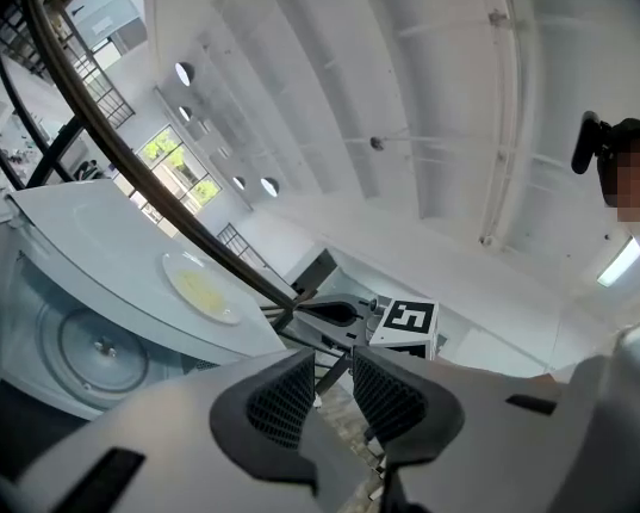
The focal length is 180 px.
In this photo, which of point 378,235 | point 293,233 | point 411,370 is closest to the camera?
point 411,370

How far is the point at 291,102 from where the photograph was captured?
3.15 meters

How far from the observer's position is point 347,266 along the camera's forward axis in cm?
501.6

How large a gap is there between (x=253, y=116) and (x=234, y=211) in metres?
4.07

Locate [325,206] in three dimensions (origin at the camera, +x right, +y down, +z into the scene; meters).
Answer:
(0.154, -1.377, 4.910)

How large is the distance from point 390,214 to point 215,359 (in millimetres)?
4000

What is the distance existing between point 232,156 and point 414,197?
614.3 centimetres

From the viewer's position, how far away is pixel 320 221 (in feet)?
15.46

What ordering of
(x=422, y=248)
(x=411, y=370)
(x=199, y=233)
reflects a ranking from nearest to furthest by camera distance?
1. (x=411, y=370)
2. (x=199, y=233)
3. (x=422, y=248)

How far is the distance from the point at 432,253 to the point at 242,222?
6772 millimetres

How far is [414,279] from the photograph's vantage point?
2.74 meters

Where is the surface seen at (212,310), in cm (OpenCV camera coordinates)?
(-16.6, 8.2, 25.3)

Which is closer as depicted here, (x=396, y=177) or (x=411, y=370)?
(x=411, y=370)

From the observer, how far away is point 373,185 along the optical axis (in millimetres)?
3596

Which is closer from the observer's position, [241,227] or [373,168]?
[373,168]

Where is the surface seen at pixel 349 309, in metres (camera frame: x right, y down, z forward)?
(0.045, 0.082, 0.268)

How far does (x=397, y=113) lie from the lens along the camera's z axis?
1977mm

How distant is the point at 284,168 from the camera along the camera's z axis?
529.4 cm

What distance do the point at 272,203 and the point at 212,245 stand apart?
6260 millimetres

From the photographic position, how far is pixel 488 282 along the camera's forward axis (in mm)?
2046

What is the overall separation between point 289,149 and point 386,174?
281.0 centimetres

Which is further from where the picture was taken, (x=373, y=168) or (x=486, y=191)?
(x=373, y=168)

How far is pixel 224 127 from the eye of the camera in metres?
4.97
